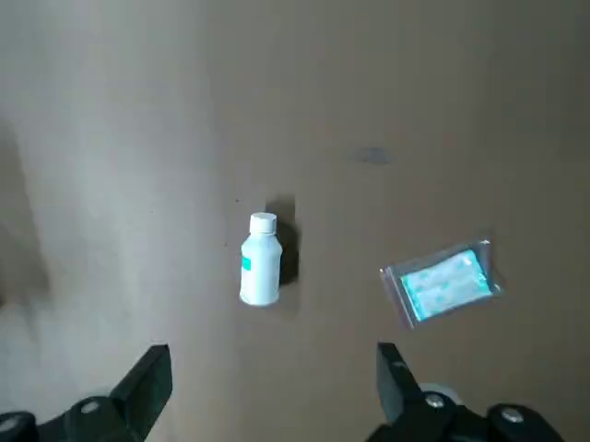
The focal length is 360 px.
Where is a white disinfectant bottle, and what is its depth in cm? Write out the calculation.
Pixel: (261, 249)
Opposite edges: (259, 306), (263, 213)
Size in pixels = sqrt((263 - 259)^2 + (306 - 213)^2) = 93 px
Physical size ≈ 10.0 cm
Depth = focal length * physical size / size in pixels = 360 * 10.0 / 93 = 38.7 cm
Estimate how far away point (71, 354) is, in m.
0.46
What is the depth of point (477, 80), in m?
0.36
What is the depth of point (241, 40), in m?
0.35
